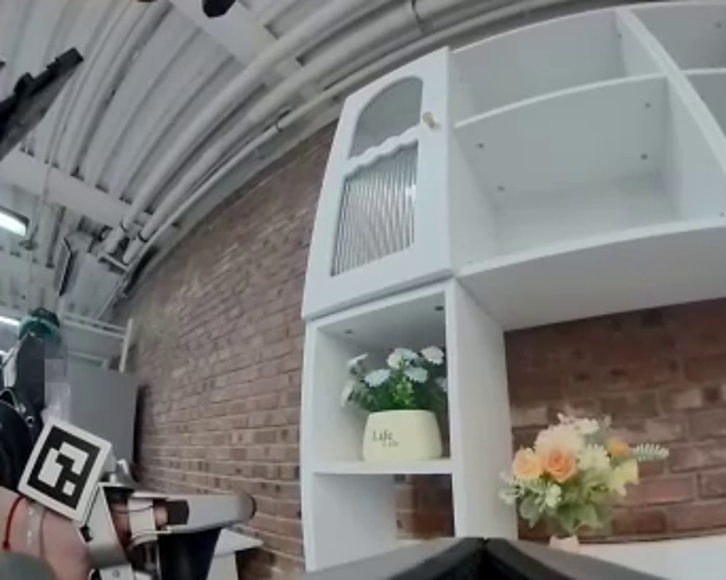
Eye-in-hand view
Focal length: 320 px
Q: Give me the range from the camera to the spot at (x=618, y=298). Answer in meters. Round it.
A: 0.42 meters.
Q: Does the camera see the spot at (x=308, y=100) from a shorter distance than the spot at (x=680, y=517)? True or false?
A: false
Q: Is the spot at (x=497, y=111) out past 0.87 meters from the camera? True or false?
A: false
Q: is the spot at (x=374, y=334) nearer to camera compared to the spot at (x=561, y=270)
True or false?
A: false
Q: What's the camera depth reading for the spot at (x=474, y=239)? Answer in meters. Round it.
A: Estimated at 0.54 meters.
